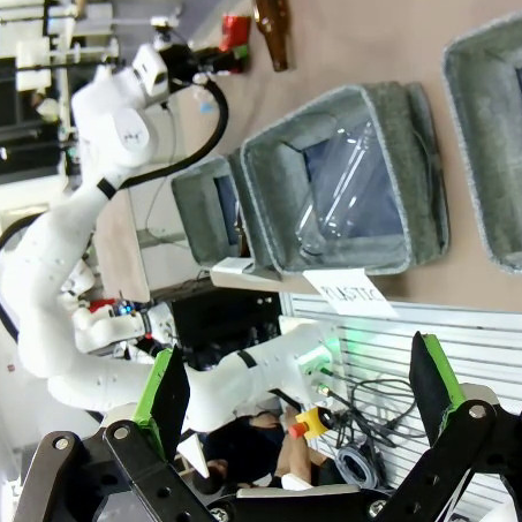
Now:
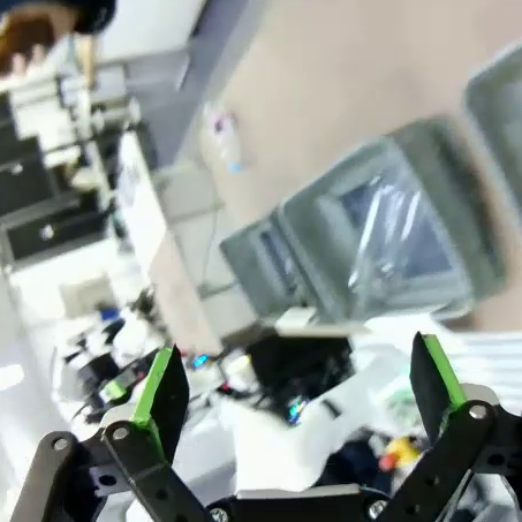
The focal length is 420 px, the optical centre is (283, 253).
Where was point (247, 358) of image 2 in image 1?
[174, 311]
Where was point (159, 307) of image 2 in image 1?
[95, 248]
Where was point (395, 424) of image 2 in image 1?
[308, 392]
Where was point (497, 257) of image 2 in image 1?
[441, 224]
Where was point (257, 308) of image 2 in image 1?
[195, 252]
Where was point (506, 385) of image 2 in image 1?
hidden
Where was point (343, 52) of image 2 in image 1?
[336, 14]
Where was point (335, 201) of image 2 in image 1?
[297, 152]
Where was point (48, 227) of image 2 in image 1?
[3, 150]
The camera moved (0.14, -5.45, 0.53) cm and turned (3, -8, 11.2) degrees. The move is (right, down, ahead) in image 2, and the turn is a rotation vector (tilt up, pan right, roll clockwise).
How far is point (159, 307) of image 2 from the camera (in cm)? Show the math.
Match in image 1: (95, 248)
Lens distortion: too large to triangulate
Depth ~ 268.3 cm
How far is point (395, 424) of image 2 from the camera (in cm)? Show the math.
Match in image 1: (308, 392)
Lens distortion: too large to triangulate
Depth ~ 90.6 cm
